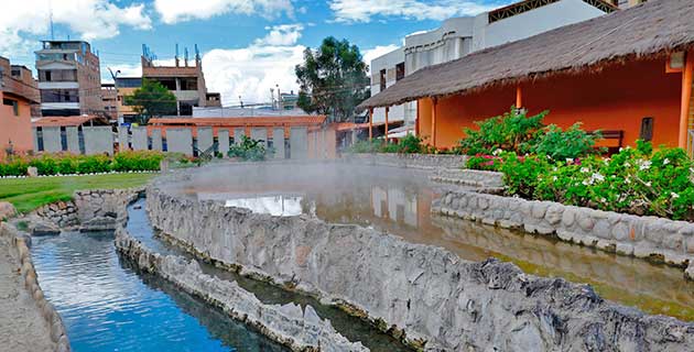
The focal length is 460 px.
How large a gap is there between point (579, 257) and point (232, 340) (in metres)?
4.39

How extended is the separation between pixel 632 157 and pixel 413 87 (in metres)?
14.5

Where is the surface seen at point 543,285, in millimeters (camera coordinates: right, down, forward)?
(1606, 895, 3744)

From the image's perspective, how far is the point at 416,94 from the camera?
1880cm

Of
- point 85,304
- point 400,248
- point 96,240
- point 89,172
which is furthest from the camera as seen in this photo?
point 89,172

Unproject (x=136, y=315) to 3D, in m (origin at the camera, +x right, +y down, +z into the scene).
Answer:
(-2.98, 1.97, 6.48)

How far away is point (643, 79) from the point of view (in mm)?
12422

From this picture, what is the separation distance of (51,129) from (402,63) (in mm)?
23941

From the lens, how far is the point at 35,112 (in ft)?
146

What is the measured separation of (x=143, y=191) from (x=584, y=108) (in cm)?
1486

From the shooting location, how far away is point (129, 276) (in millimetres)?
8234

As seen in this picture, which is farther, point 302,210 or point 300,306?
point 302,210

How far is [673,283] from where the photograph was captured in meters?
4.68

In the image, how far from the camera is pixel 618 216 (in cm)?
587

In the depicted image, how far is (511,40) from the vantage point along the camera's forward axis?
1010 inches

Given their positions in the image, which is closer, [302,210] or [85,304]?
[85,304]

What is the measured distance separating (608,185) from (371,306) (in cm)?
383

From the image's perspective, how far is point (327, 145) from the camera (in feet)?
95.8

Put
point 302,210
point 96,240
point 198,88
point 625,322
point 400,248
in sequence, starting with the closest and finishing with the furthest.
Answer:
point 625,322 → point 400,248 → point 302,210 → point 96,240 → point 198,88

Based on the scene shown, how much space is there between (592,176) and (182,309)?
6.32 meters

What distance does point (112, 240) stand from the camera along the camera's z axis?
11.3 metres

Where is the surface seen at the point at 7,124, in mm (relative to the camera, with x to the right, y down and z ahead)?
(-19016, -2866, 25656)

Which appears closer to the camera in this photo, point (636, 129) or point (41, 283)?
point (41, 283)
